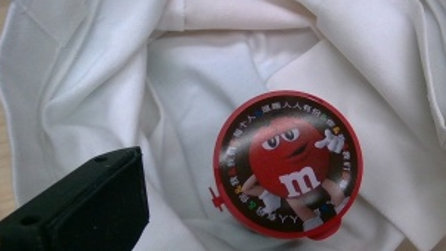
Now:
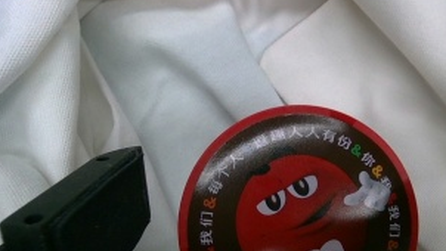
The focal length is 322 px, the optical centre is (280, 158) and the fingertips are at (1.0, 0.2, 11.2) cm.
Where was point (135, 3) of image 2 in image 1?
[179, 41]
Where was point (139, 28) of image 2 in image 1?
[181, 57]
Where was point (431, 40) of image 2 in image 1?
[383, 68]
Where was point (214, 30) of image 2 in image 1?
[235, 60]
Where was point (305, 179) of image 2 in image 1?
[291, 130]
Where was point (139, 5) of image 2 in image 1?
[182, 42]
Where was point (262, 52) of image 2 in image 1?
[268, 77]
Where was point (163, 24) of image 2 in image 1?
[198, 55]
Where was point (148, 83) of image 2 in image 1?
[184, 94]
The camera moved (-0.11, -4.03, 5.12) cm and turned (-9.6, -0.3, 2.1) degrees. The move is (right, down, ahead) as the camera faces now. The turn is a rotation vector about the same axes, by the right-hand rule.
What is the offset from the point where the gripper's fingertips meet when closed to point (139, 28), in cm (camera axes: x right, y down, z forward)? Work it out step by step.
Same point in image 1: (181, 57)
Lens distortion: small
Without the rotation = (181, 57) rotated by (9.6, 0.3, -2.1) degrees = (171, -2)
Parallax in x = 171 - 139 = 32 px
Pixels from centre = 171 - 280 = -109 px
Depth = (focal length · move right - pixels from centre · move ahead) / parallax = (322 · (-0.11) - (-109) · 5.12) / 32 = (-35.42 - (-558.08)) / 32 = 522.66 / 32 = 16.3 cm
Right of the camera = (x - centre x) · depth / focal length = (139 - 280) · 16.3 / 322 = -7.1 cm
Down from the camera = (y - centre y) · depth / focal length = (28 - 158) · 16.3 / 322 = -6.6 cm
Offset = (right, down, depth) - fingertips = (-7.1, -6.6, 16.3) - (1.0, 0.2, 11.2) = (-8.1, -6.8, 5.1) cm
Between the fingers? no
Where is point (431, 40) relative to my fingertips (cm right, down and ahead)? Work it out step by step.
Same point in image 1: (383, 68)
Lens distortion: small
Without the rotation = (383, 68) rotated by (9.6, 0.3, -2.1) degrees = (387, 2)
Parallax in x = 387 - 431 = -44 px
Pixels from centre = 387 - 280 = 107 px
Depth = (focal length · move right - pixels from centre · move ahead) / parallax = (322 · (-0.11) - 107 · 5.12) / (-44) = (-35.42 - 547.84) / (-44) = -583.26 / (-44) = 13.3 cm
Right of the camera = (x - centre x) · depth / focal length = (431 - 280) · 13.3 / 322 = 6.2 cm
Down from the camera = (y - centre y) · depth / focal length = (40 - 158) · 13.3 / 322 = -4.9 cm
Offset = (right, down, depth) - fingertips = (6.2, -4.9, 13.3) - (1.0, 0.2, 11.2) = (5.2, -5.1, 2.1) cm
Between the fingers? no
